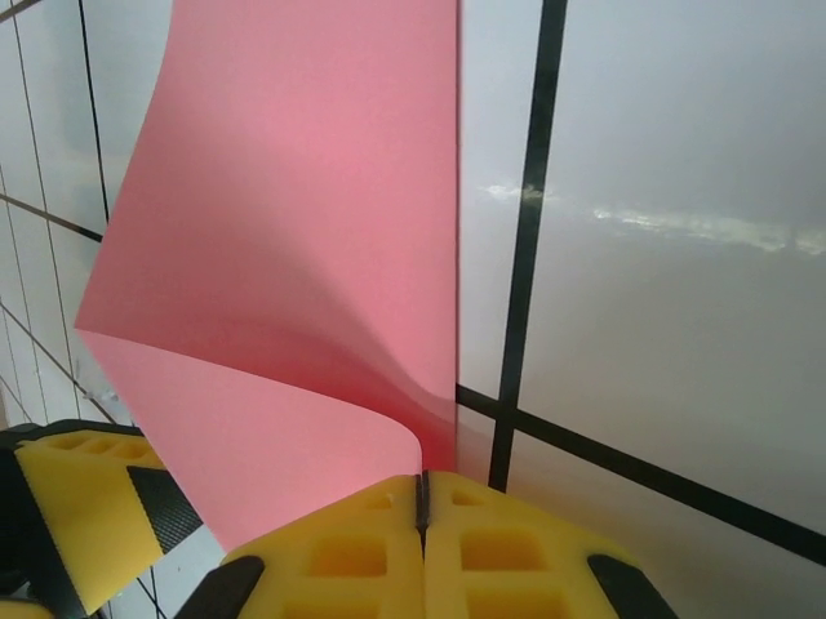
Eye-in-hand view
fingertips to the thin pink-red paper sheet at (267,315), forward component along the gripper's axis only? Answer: 1.8 inches
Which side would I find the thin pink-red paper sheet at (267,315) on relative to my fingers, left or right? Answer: left
